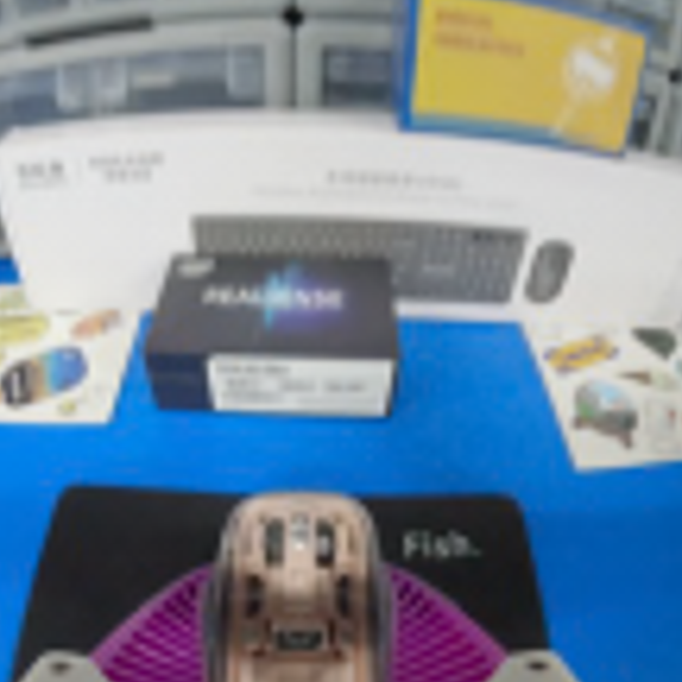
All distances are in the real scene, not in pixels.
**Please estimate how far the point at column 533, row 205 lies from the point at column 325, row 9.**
18.7 cm.

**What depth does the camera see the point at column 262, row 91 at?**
35.1 cm.

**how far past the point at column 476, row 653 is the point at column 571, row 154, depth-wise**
21.5 cm.

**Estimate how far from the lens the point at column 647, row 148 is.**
37.1 cm.

